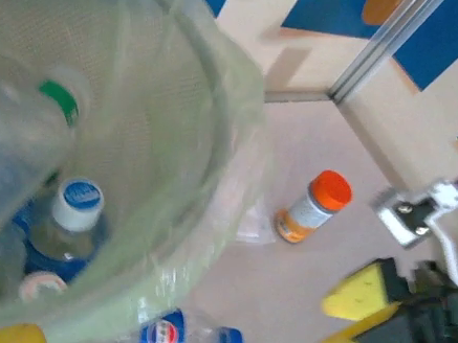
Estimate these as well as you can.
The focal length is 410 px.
If you faced the camera, which of your ears, left or right, would be farther from the orange-capped jar?

Right.

Going from the bottom of the image toward the top, which do you get to later: the blue-labelled bottle at x=184, y=339 or the orange-capped jar?

The orange-capped jar.

From the viewpoint of someone facing the lens, which side is the orange-capped jar on when compared to the blue-labelled bottle at x=184, y=339, right or left?

Left.

